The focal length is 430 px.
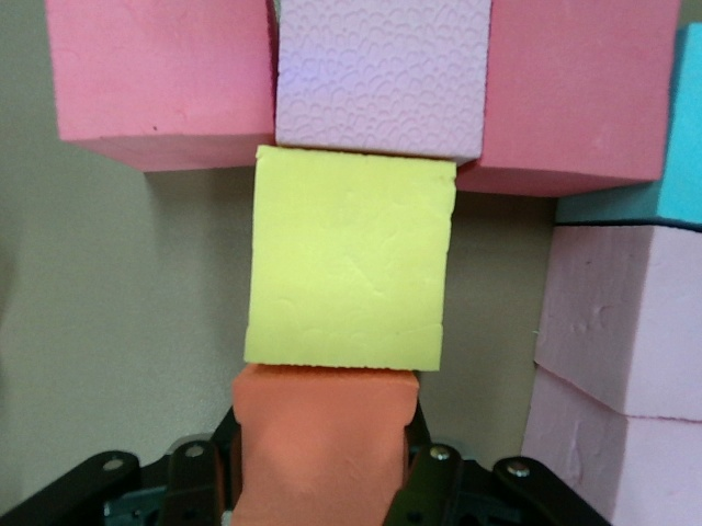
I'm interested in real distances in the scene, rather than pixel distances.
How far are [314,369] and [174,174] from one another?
4.08 inches

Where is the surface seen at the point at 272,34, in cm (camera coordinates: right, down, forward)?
(-2.4, -6.7, 12.2)

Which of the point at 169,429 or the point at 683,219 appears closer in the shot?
the point at 683,219

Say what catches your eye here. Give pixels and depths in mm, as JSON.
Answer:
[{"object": "orange block", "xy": [323, 460], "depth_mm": 127}, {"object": "yellow block", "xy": [349, 258], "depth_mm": 126}]

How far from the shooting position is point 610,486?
0.473 feet

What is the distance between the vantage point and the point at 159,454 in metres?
0.184

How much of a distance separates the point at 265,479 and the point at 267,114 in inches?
4.22

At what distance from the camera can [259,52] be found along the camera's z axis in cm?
11.9

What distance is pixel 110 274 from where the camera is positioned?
0.580 ft

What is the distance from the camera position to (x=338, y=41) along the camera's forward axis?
118 millimetres

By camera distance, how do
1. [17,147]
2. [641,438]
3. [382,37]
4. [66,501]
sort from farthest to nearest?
[17,147]
[641,438]
[382,37]
[66,501]

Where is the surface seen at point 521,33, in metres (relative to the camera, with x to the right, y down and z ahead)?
(0.049, -0.069, 0.125)

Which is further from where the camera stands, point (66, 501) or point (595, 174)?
point (595, 174)

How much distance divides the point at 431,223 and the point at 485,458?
130 mm

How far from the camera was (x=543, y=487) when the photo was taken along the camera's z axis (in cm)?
10.0

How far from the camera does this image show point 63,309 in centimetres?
17.6

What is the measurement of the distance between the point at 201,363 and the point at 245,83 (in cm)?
11.8

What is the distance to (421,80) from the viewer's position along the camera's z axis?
0.395ft
